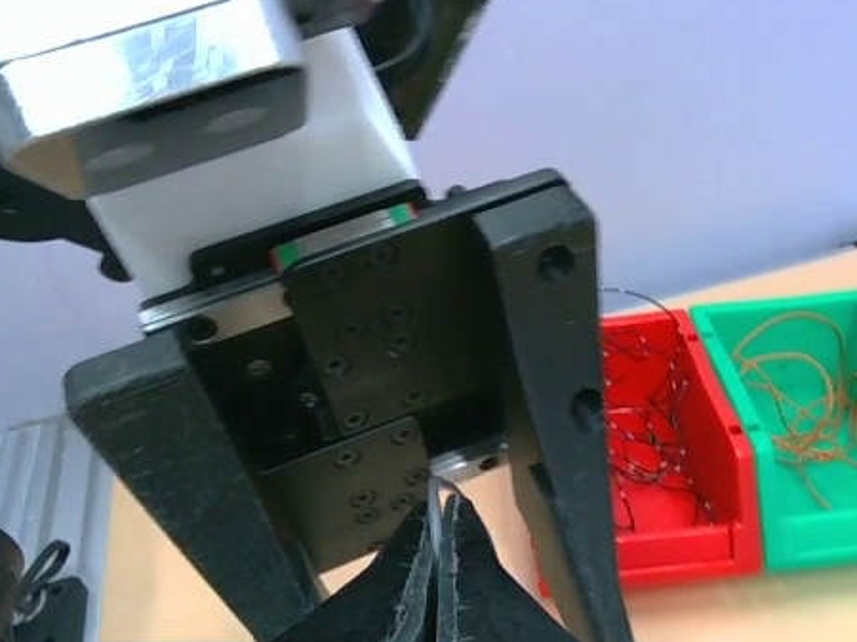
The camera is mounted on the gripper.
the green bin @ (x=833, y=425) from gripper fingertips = 0.433 m
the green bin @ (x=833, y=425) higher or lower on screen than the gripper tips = higher
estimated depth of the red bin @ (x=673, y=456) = 0.497 m
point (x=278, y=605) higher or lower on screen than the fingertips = lower
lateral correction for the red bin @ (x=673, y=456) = 0.140 m to the right
